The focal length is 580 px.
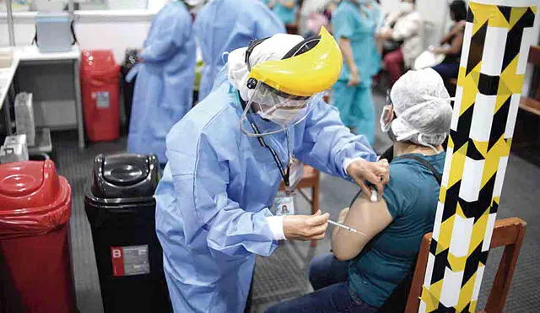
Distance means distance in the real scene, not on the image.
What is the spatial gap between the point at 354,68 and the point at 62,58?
2167mm

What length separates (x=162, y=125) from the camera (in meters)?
3.88

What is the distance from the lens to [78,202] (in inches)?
143

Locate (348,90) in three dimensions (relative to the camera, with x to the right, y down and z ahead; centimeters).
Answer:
(62, -52, 459)

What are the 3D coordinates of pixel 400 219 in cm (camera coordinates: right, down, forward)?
(39, 19, 174)

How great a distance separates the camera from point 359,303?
73.4 inches

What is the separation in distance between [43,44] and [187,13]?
126cm

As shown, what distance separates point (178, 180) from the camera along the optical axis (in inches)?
61.6

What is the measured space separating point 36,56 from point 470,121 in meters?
3.60

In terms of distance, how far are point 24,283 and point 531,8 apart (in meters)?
1.96

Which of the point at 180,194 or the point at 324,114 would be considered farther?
the point at 324,114

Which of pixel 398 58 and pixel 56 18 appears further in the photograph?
pixel 398 58

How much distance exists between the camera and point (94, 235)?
7.20 ft

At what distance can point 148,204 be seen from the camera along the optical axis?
7.04ft

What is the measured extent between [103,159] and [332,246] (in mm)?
972

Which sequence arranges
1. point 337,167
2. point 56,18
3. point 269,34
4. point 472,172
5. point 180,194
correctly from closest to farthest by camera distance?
point 472,172, point 180,194, point 337,167, point 269,34, point 56,18

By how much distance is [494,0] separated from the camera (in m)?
1.20

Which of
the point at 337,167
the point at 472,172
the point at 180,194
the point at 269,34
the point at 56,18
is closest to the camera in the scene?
the point at 472,172

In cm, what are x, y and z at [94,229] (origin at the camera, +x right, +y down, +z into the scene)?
(-66, 28, 218)

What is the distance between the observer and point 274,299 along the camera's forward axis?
9.08 ft

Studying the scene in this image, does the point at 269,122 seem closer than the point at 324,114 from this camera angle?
Yes

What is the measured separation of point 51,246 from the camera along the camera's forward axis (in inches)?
85.6

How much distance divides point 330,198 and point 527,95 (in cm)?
258
